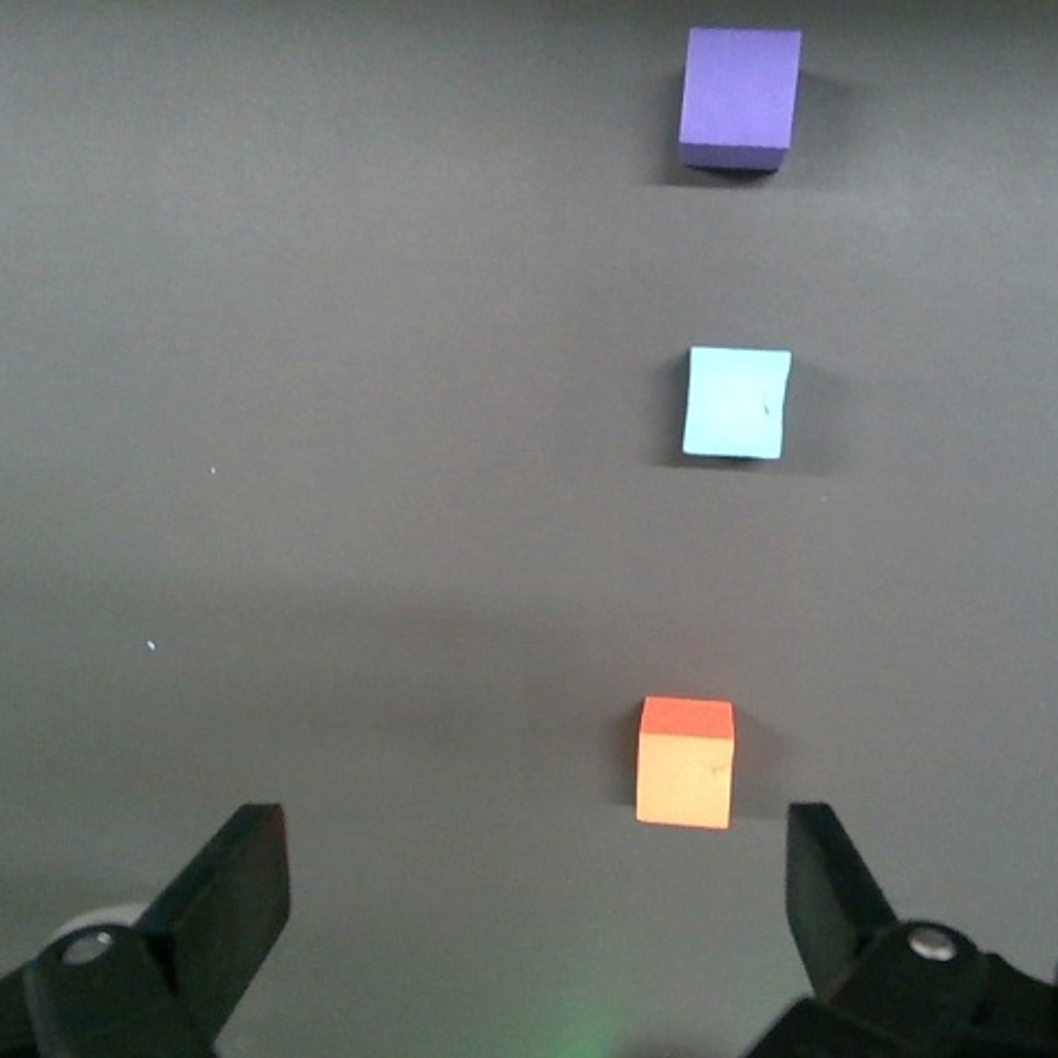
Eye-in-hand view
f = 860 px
Estimate the width of the orange block seen at (686, 732): is it above 2.7 centimetres? True or false?
=> true
Considering only the image's vertical axis, to reach the light blue block seen at (735, 384), which way does the orange block seen at (686, 732) need to move?
=> up
How should the orange block seen at (686, 732) be displaced, using the camera's left/right, up/down and forward/back directions, so that it sits where the purple block seen at (739, 76) is? Answer in centimetres. Use signs: + is left and up and forward.
=> -1.6, 38.4, -10.3
Holding the camera still, in which sideways direction must the light blue block seen at (735, 384) be moved to be centred in the image?
=> left
Would a finger opening of 3.3 centimetres be wide enough for the light blue block seen at (735, 384)? True or false?
=> false
